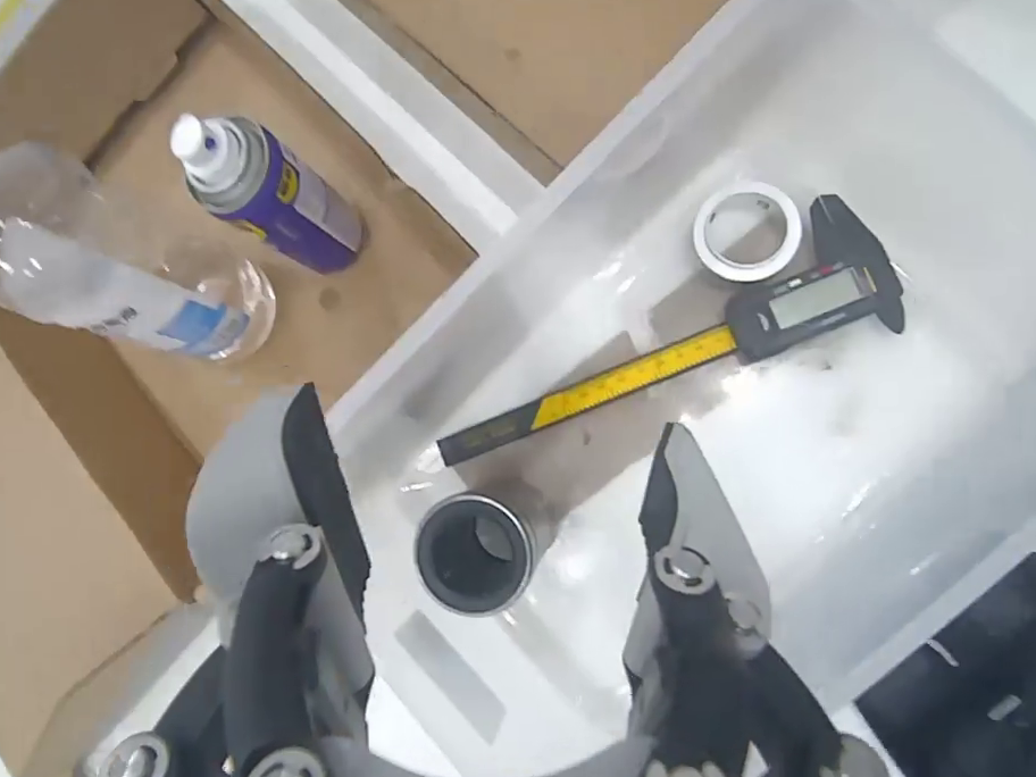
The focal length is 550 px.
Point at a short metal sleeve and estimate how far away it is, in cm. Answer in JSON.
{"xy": [477, 556], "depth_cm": 24.4}
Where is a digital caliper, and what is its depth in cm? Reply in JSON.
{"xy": [678, 354], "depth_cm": 26.6}
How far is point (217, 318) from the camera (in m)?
0.276
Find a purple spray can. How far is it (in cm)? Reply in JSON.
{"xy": [272, 195], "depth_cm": 23.5}
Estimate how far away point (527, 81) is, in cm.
29.6
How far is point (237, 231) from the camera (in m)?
0.334
